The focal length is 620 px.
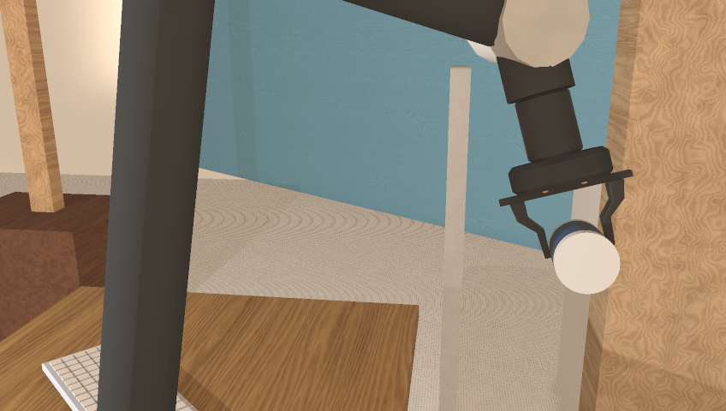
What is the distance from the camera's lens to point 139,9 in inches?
16.39

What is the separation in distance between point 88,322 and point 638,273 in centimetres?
109.7

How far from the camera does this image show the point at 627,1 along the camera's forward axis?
48.59 inches

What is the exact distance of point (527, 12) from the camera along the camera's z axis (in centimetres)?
52.1

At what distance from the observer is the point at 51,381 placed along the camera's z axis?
97.3 centimetres

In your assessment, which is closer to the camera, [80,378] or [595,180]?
[595,180]

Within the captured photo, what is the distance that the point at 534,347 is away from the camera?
243.2 cm

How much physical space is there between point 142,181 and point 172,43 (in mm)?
100

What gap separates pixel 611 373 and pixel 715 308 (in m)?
0.25

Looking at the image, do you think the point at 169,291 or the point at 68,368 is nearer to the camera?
the point at 169,291

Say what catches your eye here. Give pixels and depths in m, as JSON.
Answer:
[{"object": "bottle", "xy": [583, 257], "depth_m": 0.507}]

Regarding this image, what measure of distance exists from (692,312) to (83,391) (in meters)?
1.16

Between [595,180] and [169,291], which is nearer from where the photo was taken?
[169,291]

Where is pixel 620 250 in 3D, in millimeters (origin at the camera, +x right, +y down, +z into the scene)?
(527, 92, 1270)

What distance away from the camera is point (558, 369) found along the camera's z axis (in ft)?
7.07

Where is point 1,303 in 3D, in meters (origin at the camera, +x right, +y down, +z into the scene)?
(-1.277, 0.346, 2.190)

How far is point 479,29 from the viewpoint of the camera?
52.7 centimetres

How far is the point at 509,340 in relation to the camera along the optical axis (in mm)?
2486
